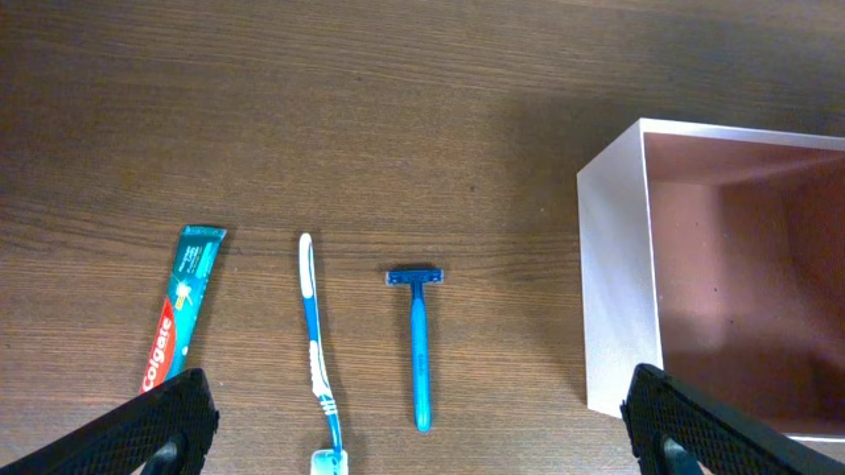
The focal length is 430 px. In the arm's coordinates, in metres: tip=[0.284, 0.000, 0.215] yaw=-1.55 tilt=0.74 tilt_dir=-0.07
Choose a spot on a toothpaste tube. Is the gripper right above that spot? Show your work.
Toothpaste tube: at (201, 238)
Spot straight below the gripper: (394, 370)
Gap right in the picture ≈ -0.144 m
Gap up in the picture ≈ 0.092 m
Picture right, in the arm's axes = (cos(yaw), sin(yaw)) = (cos(-1.55), sin(-1.55)) = (0.021, -1.000)
Picture up, in the arm's axes = (-sin(yaw), cos(yaw)) = (1.000, 0.021)
Move = gap right · picture right + gap up · picture up = -0.144 · (0.021, -1.000) + 0.092 · (1.000, 0.021) = (0.089, 0.146) m
New position = tip + move = (0.284, 0.000) + (0.089, 0.146) = (0.373, 0.146) m
Distance to move = √(0.089² + 0.146²) = 0.171 m
Lined up (within 0.02 m)? 0.171 ≥ 0.02, so no
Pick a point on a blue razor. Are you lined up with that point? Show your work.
Blue razor: at (427, 276)
Spot straight below the gripper: (394, 370)
Gap right in the picture ≈ 0.022 m
Gap up in the picture ≈ 0.068 m
Picture right, in the arm's axes = (cos(yaw), sin(yaw)) = (cos(-1.55), sin(-1.55)) = (0.021, -1.000)
Picture up, in the arm's axes = (-sin(yaw), cos(yaw)) = (1.000, 0.021)
Move = gap right · picture right + gap up · picture up = 0.022 · (0.021, -1.000) + 0.068 · (1.000, 0.021) = (0.068, -0.021) m
New position = tip + move = (0.284, 0.000) + (0.068, -0.021) = (0.352, -0.021) m
Distance to move = √(0.068² + (-0.021)²) = 0.071 m
Lined up (within 0.02 m)? 0.071 ≥ 0.02, so no
